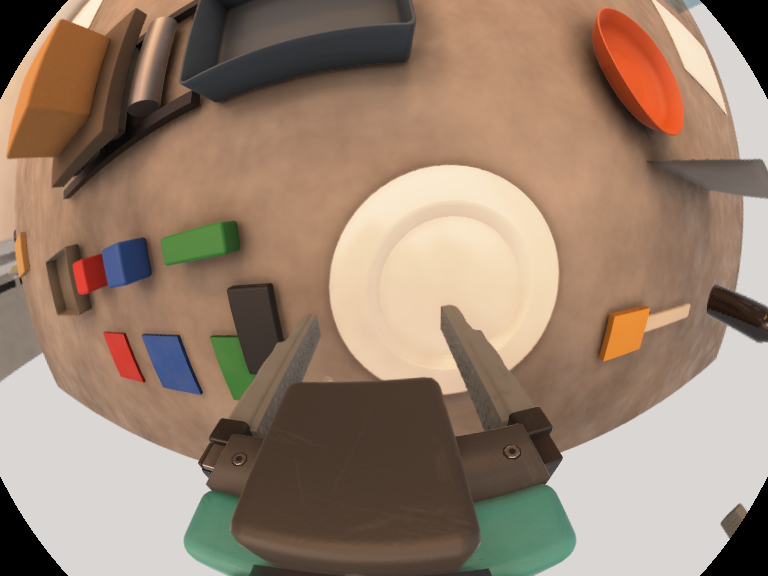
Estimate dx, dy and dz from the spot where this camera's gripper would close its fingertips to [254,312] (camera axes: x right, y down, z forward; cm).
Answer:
(-12.1, 0.1, 5.8)

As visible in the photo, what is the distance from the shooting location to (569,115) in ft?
0.581

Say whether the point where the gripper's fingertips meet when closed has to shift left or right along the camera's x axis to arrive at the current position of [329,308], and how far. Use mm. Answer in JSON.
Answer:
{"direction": "left", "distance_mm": 48}

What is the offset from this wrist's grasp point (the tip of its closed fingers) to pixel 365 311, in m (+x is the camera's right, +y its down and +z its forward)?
(-0.013, -0.002, 0.057)

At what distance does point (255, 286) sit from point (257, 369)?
93mm

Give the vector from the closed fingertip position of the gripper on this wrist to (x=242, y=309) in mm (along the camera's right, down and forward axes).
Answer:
(-135, -1, 58)

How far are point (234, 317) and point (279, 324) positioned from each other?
0.048 m

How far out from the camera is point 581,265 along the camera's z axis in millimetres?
222

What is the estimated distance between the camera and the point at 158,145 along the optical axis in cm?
18.6

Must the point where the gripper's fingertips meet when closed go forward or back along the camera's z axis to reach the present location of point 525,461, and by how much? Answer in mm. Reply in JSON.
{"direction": "back", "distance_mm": 124}

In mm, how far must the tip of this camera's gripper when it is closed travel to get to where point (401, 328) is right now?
74

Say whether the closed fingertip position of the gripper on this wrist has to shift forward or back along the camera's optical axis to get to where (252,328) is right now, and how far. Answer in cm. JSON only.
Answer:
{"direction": "forward", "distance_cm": 6.3}

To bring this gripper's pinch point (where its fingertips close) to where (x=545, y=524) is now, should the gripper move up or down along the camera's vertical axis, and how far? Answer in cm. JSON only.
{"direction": "down", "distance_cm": 2.3}

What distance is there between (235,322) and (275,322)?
0.152 feet

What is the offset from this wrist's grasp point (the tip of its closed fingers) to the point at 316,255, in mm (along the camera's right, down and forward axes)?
(-57, -51, 57)

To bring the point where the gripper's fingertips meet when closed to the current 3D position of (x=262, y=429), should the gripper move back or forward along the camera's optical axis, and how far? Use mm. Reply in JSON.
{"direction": "back", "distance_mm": 94}

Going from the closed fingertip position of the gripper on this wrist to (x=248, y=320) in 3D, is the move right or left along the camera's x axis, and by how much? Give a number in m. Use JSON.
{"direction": "left", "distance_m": 0.130}

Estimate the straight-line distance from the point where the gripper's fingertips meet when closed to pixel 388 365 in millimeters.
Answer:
89

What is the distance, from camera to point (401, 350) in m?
0.238

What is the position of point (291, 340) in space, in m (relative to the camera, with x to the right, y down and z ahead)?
(-0.049, 0.028, 0.129)
